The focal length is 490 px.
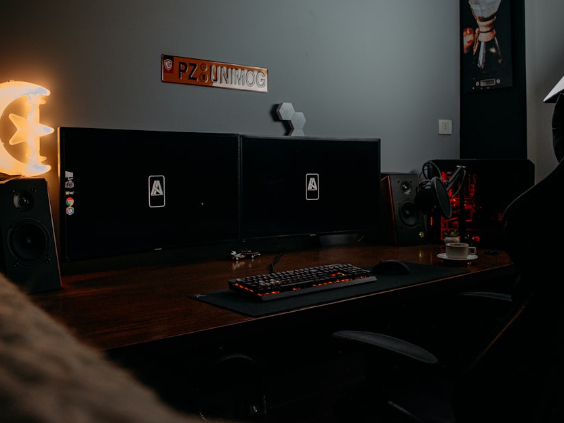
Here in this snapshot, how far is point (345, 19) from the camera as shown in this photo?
7.80ft

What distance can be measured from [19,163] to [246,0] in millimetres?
1141

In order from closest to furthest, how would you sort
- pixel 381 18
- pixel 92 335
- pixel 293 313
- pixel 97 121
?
pixel 92 335
pixel 293 313
pixel 97 121
pixel 381 18

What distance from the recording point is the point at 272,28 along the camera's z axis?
2.10 metres

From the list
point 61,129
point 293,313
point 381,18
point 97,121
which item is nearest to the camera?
point 293,313

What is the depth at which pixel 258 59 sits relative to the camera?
2062mm

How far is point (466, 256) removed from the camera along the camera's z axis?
1.77 meters

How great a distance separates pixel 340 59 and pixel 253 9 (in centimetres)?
52

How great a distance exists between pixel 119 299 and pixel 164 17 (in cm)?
111

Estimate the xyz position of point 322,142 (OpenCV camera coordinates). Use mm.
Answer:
(160, -278, 1963)

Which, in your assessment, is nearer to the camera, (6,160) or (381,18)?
(6,160)

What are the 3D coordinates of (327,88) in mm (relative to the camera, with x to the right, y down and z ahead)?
(213, -577, 2302)

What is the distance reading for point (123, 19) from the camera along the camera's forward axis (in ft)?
5.58

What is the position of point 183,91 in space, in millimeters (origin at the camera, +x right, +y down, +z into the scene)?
(-380, -463, 1851)

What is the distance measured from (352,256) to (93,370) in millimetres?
1735

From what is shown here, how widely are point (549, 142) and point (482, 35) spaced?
0.72 metres

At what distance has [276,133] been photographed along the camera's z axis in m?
2.13

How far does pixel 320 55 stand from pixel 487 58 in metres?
1.19

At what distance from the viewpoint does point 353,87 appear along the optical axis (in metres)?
2.41

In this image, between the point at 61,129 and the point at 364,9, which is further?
the point at 364,9

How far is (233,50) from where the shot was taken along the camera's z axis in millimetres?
1985

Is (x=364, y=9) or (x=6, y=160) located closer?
(x=6, y=160)

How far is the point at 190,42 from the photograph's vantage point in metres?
1.86
